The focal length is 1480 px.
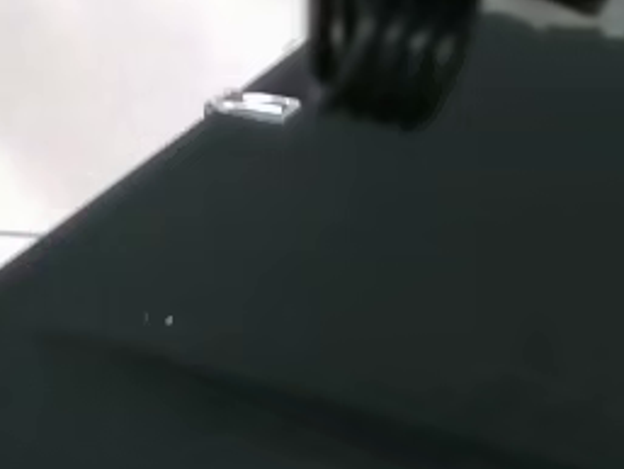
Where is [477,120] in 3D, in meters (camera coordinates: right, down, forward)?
(0.076, -0.053, 0.682)

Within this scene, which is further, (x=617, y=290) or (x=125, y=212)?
(x=125, y=212)

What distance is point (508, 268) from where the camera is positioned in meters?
0.574

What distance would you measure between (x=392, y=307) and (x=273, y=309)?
47 millimetres

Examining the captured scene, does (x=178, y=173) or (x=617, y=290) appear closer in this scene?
(x=617, y=290)

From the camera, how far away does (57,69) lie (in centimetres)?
259.8

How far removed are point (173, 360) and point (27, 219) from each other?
65.50 inches

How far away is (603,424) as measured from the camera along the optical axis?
0.486 meters

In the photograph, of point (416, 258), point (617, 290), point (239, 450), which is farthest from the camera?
point (416, 258)

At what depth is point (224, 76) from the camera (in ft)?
8.145

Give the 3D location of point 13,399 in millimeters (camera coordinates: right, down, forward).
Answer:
(-108, 61, 556)

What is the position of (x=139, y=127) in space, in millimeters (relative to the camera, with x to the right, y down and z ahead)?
(-264, -165, 2371)

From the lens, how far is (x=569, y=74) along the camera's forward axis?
708 mm

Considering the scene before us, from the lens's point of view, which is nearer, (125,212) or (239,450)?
(239,450)

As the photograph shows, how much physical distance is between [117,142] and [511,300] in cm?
183.3

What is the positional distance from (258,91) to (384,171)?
114mm

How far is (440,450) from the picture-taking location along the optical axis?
19.24 inches

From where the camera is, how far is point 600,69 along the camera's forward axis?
0.705m

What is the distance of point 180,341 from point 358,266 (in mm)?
77

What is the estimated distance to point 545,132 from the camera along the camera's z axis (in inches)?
26.09

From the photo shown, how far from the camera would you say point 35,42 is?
269.8 cm

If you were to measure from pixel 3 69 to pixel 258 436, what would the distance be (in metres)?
2.204

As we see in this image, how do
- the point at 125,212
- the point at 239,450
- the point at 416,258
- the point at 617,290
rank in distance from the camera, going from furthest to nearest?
the point at 125,212 → the point at 416,258 → the point at 617,290 → the point at 239,450
